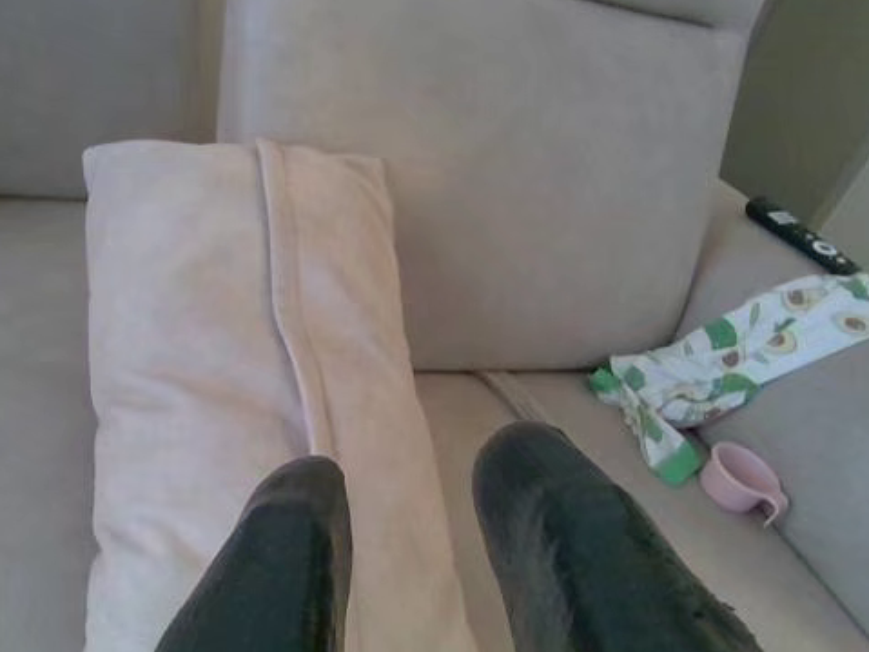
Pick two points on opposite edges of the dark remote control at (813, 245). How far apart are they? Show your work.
Actual span: about 16.1 cm
Edges: (750, 202), (854, 274)
Apparent span = sqrt((854 - 750)^2 + (274 - 202)^2) = 126 px
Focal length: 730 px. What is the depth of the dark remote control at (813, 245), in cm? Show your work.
Depth = focal length * actual span / apparent span = 730 * 16.1 / 126 = 93.3 cm
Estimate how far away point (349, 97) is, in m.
0.68
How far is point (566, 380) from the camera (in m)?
0.90
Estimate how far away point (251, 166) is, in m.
0.61
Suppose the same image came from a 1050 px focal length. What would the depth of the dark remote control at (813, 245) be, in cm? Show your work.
Depth = focal length * actual span / apparent span = 1050 * 16.1 / 126 = 134.2 cm
